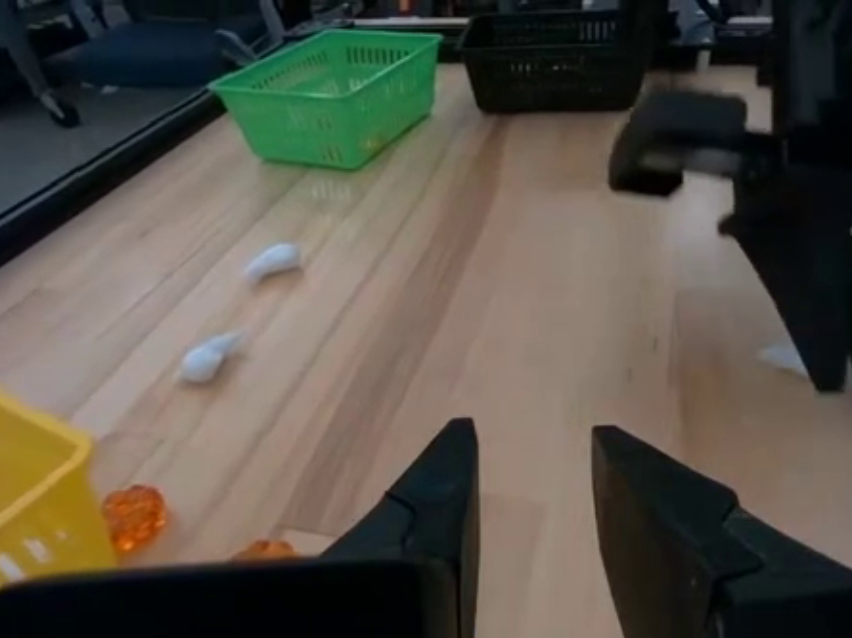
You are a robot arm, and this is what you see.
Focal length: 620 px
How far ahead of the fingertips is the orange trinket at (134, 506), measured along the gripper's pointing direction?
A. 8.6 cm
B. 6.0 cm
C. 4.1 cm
A

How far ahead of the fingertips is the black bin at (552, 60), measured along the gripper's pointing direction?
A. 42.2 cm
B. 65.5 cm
A

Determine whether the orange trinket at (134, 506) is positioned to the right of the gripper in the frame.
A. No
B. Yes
A

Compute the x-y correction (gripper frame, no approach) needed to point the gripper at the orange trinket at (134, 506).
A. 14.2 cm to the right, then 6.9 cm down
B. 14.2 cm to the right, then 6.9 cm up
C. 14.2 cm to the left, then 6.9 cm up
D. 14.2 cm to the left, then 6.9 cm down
D

